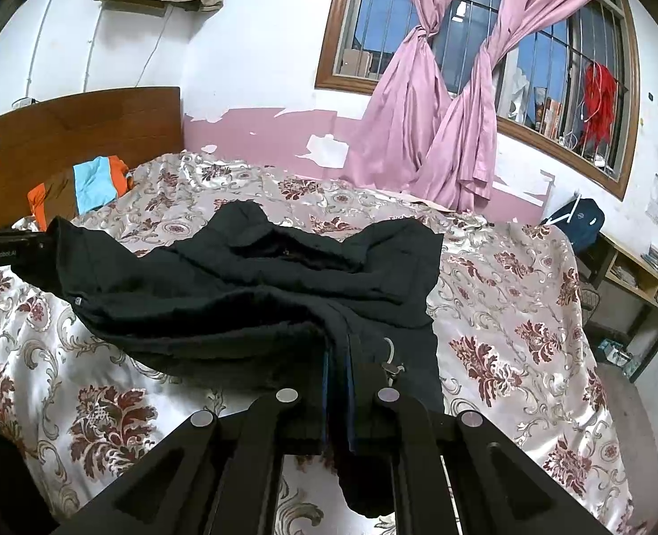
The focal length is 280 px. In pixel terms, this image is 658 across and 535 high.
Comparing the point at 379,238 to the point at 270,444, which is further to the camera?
the point at 379,238

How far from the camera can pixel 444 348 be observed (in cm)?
40.3

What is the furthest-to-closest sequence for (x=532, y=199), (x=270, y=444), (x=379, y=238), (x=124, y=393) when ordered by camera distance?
(x=532, y=199) > (x=379, y=238) > (x=124, y=393) > (x=270, y=444)

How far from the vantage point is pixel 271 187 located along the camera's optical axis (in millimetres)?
1028

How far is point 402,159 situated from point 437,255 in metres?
0.802

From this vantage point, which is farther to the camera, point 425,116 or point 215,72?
point 215,72

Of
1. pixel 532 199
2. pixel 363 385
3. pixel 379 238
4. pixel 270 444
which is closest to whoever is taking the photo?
pixel 270 444

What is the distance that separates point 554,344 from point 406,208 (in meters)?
0.727

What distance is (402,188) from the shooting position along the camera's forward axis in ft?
3.964

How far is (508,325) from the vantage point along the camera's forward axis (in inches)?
22.71

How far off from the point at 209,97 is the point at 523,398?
1.885 meters

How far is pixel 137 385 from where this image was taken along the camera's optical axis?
0.933 ft

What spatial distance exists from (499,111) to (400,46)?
54.4 centimetres

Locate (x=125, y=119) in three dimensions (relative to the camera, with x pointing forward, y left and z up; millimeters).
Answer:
(939, 1023, 751)

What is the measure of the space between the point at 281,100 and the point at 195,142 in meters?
0.658

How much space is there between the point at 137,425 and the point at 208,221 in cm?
47.4

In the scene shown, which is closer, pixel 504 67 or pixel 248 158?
pixel 504 67

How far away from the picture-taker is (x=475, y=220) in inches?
41.88

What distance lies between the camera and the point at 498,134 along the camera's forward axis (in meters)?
0.974

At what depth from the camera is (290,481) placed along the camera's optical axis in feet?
0.693

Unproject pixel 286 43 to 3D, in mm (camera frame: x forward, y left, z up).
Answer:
(1044, 221, 1156)

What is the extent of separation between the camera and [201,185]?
1.080m

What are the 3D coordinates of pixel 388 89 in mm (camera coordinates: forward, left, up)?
(1022, -263, 802)
